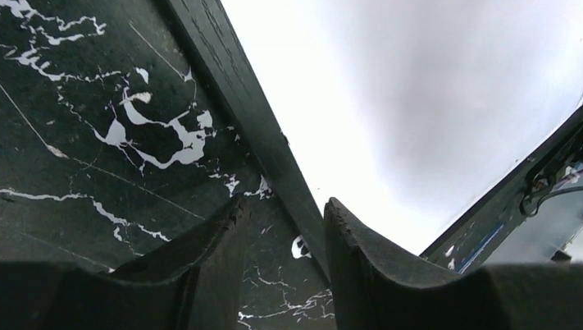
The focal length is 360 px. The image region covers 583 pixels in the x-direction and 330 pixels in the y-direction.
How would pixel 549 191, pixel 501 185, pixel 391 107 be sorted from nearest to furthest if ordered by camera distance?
1. pixel 391 107
2. pixel 501 185
3. pixel 549 191

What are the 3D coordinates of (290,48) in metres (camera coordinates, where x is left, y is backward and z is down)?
(0.000, -0.146, -0.048)

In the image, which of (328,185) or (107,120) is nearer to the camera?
(107,120)

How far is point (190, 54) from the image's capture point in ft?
0.42

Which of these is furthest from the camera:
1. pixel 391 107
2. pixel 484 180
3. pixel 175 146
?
pixel 484 180

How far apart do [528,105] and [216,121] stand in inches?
10.99

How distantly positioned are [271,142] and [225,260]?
7.8 centimetres

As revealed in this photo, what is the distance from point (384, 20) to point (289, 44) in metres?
0.05

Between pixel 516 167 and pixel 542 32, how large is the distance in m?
0.15

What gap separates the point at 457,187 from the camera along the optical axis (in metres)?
0.30

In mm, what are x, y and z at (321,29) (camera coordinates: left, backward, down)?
(-13, -149, -58)

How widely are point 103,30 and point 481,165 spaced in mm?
298

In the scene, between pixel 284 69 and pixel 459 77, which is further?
pixel 459 77

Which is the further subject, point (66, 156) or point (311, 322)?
point (311, 322)

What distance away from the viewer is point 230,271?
10.5 centimetres

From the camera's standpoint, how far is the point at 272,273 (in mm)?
223

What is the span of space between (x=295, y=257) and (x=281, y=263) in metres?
0.01

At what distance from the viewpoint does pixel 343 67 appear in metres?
0.17

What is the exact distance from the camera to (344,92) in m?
0.17

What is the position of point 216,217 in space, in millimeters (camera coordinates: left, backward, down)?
(24, -115, 17)

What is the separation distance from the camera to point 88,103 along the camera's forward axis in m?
0.12

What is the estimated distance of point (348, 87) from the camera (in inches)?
6.81

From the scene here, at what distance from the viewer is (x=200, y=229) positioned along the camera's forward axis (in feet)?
0.34
